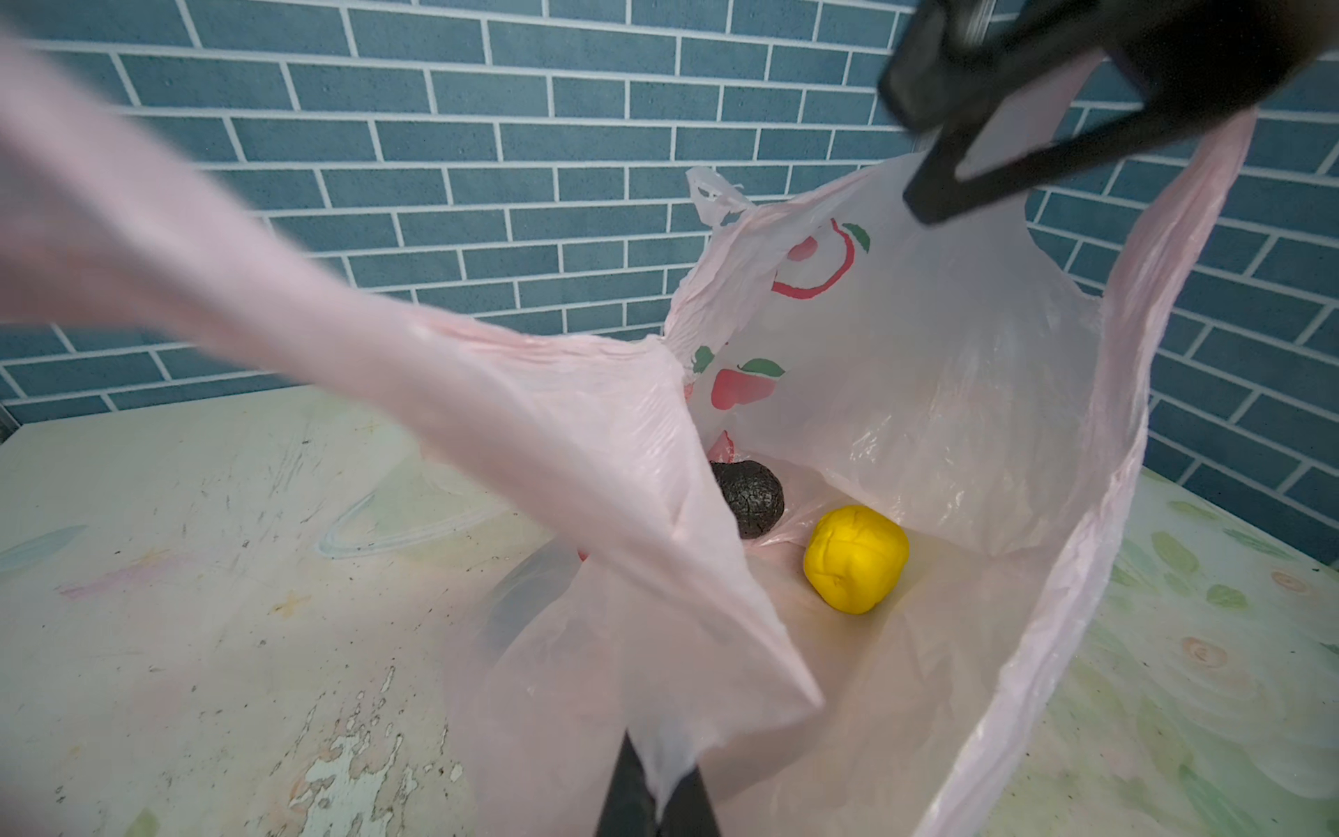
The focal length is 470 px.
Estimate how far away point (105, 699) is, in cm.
27.8
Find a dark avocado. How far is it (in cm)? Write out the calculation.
Location: (751, 497)
Edge pixels: (740, 461), (769, 531)
Size in the image = √((769 − 740)² + (531 − 461)²) = 76 px
Physical size ≈ 5.6 cm
Distance from the camera = focal length × physical size / size in the image = 470 × 5.6 / 76 = 34.6 cm
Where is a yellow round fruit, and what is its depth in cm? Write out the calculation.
Location: (854, 558)
Edge pixels: (830, 606), (877, 513)
Size in the image = √((877 − 830)² + (606 − 513)²) = 104 px
Physical size ≈ 6.7 cm
Distance from the camera = focal length × physical size / size in the image = 470 × 6.7 / 104 = 30.3 cm
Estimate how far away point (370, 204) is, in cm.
53.4
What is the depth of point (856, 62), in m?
0.648
